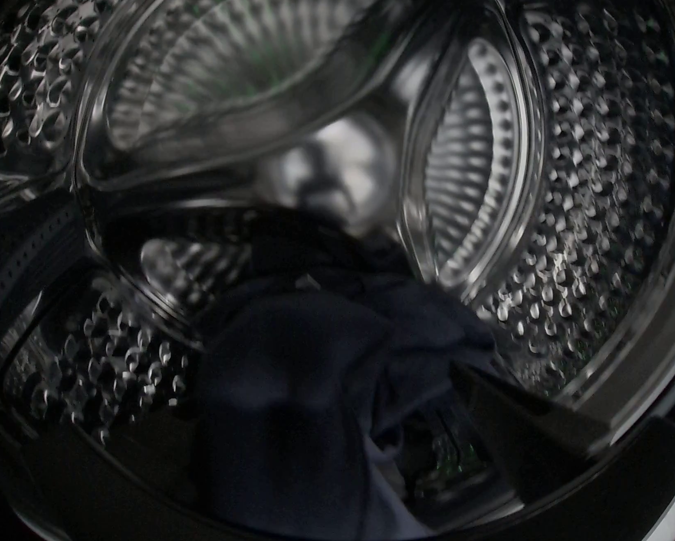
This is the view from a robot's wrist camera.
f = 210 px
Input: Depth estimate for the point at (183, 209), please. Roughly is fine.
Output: The camera sees the point at (183, 209) at a depth of 6 inches.
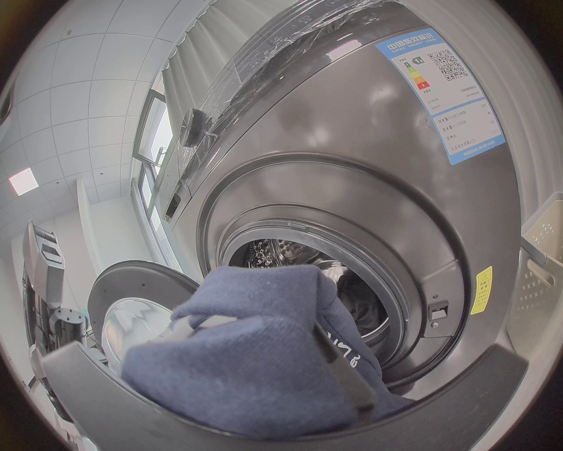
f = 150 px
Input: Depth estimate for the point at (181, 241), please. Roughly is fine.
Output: The camera sees the point at (181, 241) at a depth of 13 inches.
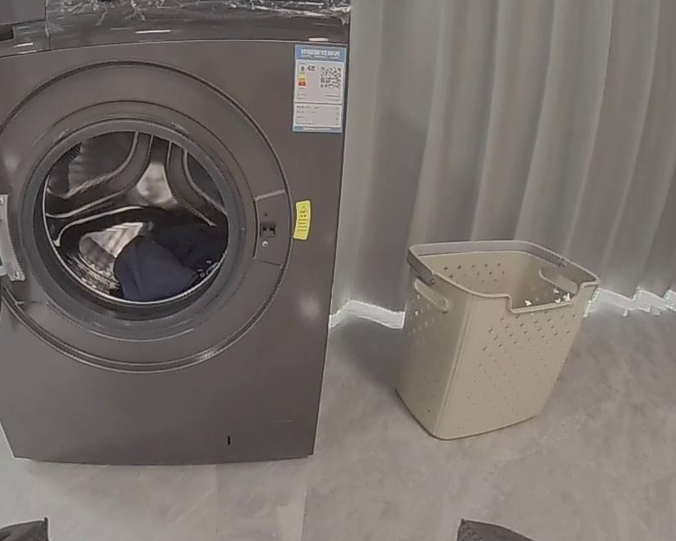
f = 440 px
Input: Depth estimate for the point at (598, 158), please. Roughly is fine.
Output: The camera sees the point at (598, 158) at a depth of 54 inches.
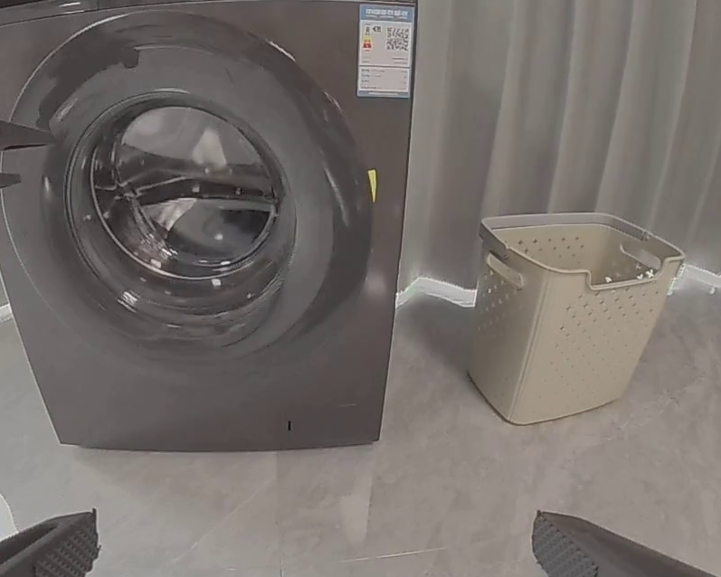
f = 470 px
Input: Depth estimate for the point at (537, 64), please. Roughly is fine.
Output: The camera sees the point at (537, 64) at a depth of 44 inches.
